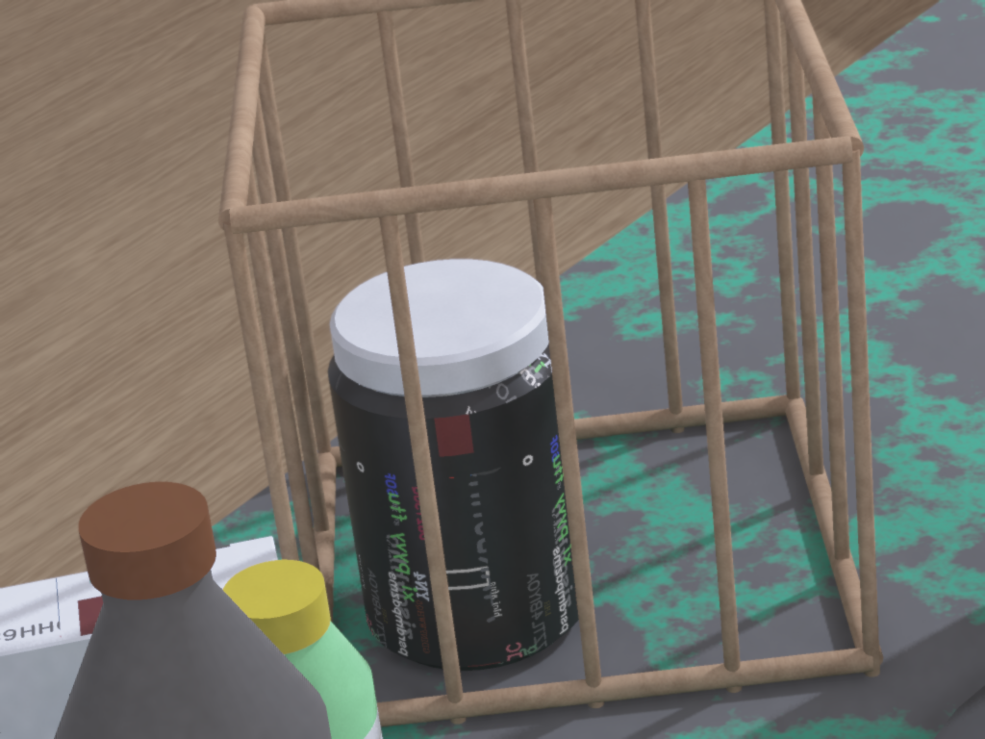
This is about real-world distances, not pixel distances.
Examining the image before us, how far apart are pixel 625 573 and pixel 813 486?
81 mm

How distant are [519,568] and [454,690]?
0.047 m

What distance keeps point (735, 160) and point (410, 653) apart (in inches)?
8.89

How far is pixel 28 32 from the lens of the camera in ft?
13.532

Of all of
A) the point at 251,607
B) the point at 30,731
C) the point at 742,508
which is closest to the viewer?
the point at 251,607

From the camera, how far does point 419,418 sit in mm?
792

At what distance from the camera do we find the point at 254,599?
719 millimetres

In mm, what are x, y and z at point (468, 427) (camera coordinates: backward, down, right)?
(-822, 19, -8)

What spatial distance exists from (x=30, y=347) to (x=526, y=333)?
2376 millimetres

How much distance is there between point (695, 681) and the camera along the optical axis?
2.769 feet

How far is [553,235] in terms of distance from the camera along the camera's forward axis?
764 millimetres

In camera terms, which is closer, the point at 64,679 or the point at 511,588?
the point at 64,679

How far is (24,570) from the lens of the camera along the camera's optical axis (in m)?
2.673

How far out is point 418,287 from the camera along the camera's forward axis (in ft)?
2.818

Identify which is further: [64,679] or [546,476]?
[546,476]

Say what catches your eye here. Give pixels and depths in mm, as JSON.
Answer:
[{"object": "jar", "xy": [470, 463], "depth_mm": 828}]

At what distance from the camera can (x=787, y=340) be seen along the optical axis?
0.984 meters

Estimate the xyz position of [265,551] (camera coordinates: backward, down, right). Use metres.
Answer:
(-0.786, 0.057, -0.071)
